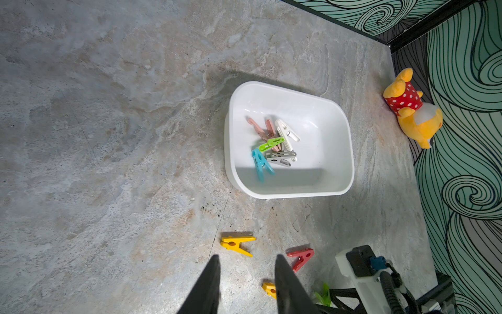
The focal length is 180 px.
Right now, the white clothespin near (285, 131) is 262 mm from the gripper tips.
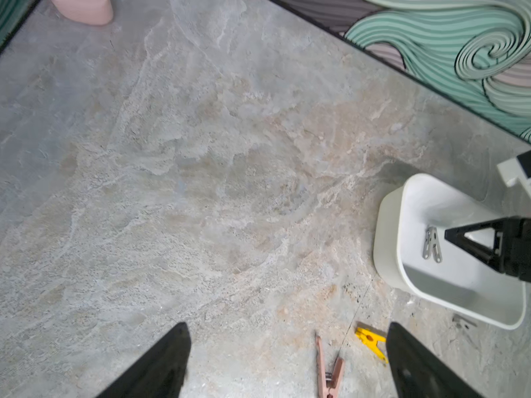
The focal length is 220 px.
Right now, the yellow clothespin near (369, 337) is 269 mm from the gripper tips.
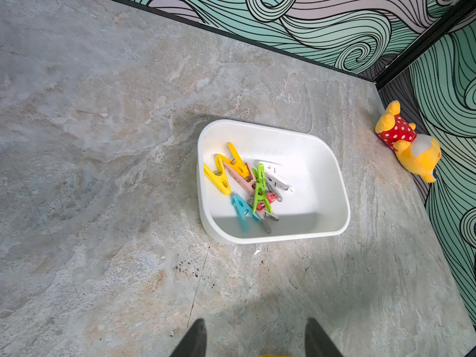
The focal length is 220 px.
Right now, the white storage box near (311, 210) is 335 mm from the gripper tips.
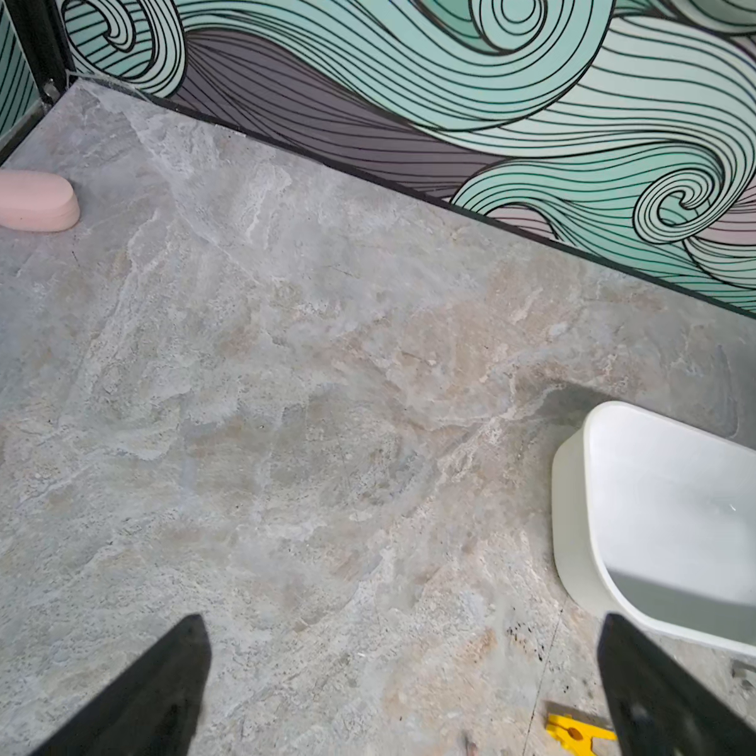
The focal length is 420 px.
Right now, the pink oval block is 410 mm from the gripper tips.
